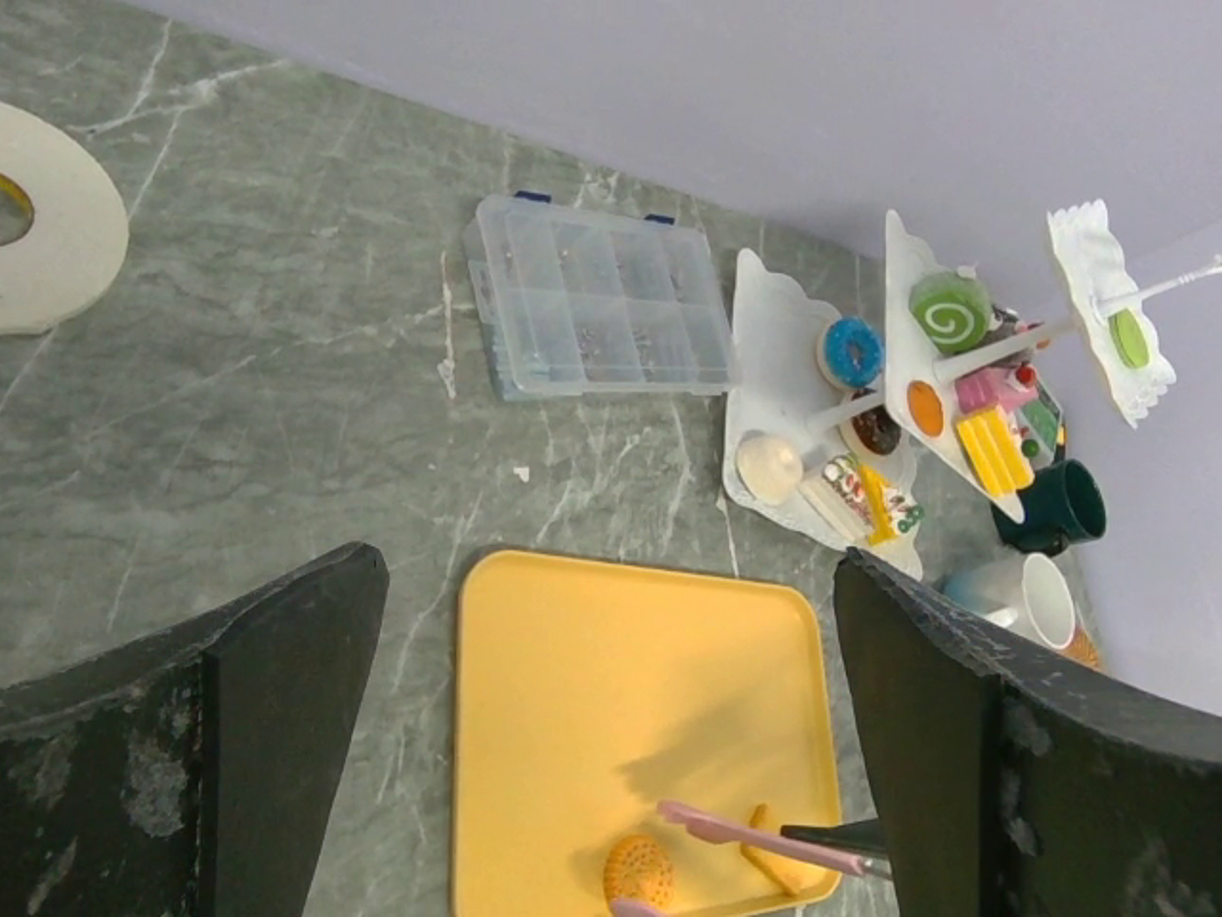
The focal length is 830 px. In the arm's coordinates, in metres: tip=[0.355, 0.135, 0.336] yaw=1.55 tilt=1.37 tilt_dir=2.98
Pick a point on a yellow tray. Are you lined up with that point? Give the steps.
Yellow tray: at (642, 673)
Going straight down, the gripper lands at: (221, 732)
Gap right in the image ≈ 0.249 m
Gap up in the image ≈ 0.059 m
Image right, in the arm's axes = (cos(yaw), sin(yaw)) = (cos(1.55), sin(1.55)) = (0.021, 1.000)
Image up, in the arm's axes = (-sin(yaw), cos(yaw)) = (-1.000, 0.021)
Move = gap right · image right + gap up · image up = 0.249 · (0.021, 1.000) + 0.059 · (-1.000, 0.021) = (-0.054, 0.250) m
Target = tip + move = (0.355, 0.135) + (-0.054, 0.250) = (0.301, 0.385) m
Length of the move = √((-0.054)² + 0.250²) = 0.256 m
Lined up (within 0.02 m)? 0.256 ≥ 0.02, so no
